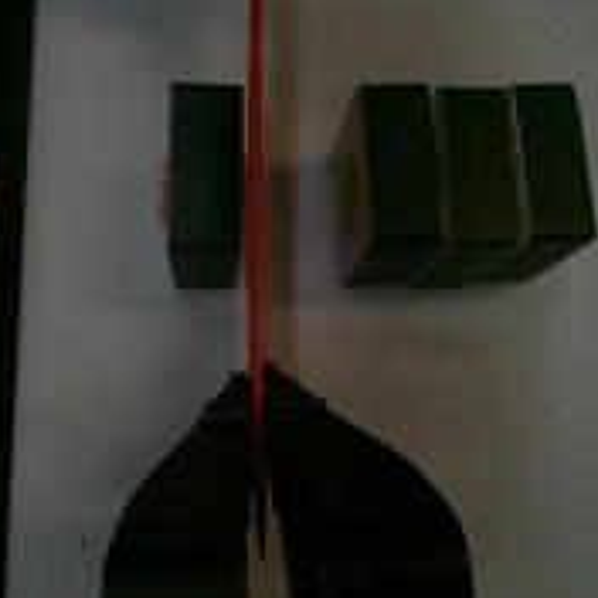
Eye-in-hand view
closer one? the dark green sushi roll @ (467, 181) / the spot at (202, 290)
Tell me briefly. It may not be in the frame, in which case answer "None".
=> It looks like the dark green sushi roll @ (467, 181) is nearer.
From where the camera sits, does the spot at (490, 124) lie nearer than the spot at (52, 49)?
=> Yes.
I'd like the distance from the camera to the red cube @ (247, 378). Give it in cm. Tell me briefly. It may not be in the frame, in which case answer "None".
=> None
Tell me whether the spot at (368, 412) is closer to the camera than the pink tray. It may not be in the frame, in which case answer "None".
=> None
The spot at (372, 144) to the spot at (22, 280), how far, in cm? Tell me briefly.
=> They're about 10.1 centimetres apart.
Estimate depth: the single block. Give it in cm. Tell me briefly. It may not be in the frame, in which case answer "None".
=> It's 12.3 centimetres away.
